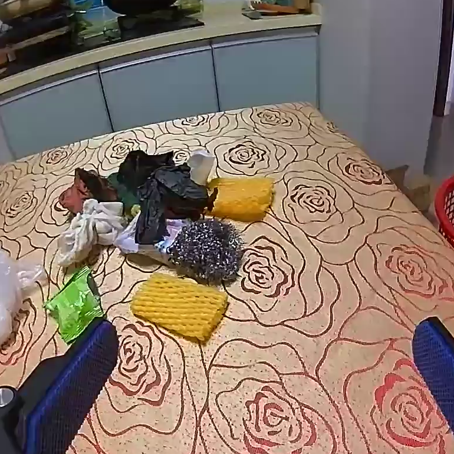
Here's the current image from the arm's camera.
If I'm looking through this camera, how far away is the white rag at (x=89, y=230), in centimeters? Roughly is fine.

about 34 cm

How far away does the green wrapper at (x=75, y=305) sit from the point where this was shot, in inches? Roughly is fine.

about 11 in

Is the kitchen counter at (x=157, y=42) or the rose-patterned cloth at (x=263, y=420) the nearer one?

the rose-patterned cloth

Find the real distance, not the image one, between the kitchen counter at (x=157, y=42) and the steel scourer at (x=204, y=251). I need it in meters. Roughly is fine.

about 0.92 m

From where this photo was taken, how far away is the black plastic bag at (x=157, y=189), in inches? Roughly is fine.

about 13 in

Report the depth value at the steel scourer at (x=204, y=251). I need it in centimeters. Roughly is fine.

about 32 cm

